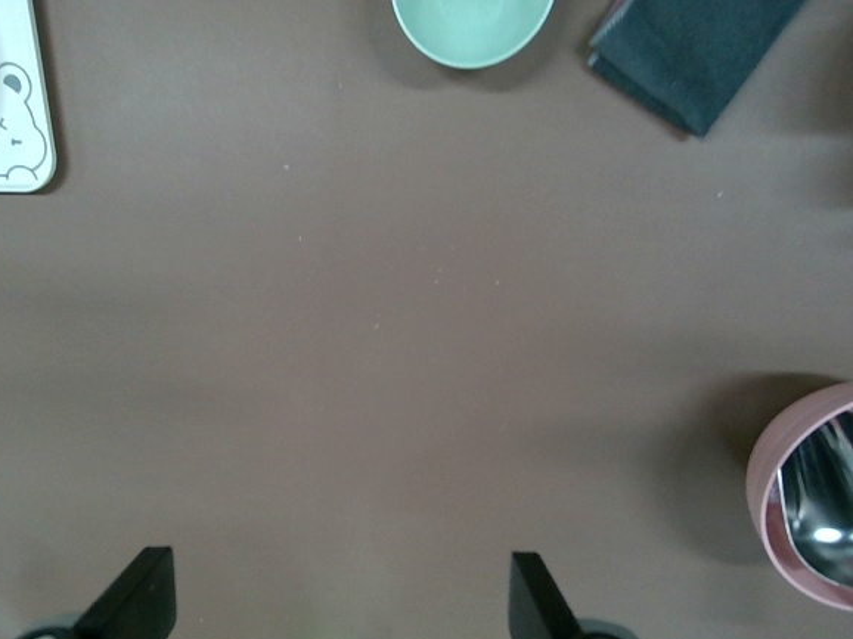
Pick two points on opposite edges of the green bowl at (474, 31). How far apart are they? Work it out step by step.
Actual span: about 9.8 cm
Edges: (405, 34), (536, 34)
Span in pixels = 536 - 405 = 131 px
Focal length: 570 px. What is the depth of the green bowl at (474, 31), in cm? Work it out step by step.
Depth = focal length * actual span / span in pixels = 570 * 9.8 / 131 = 42.6 cm
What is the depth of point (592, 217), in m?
0.493
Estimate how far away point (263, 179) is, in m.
0.516
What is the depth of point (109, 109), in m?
0.514
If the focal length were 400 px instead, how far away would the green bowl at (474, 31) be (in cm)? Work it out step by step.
Depth = focal length * actual span / span in pixels = 400 * 9.8 / 131 = 29.9 cm
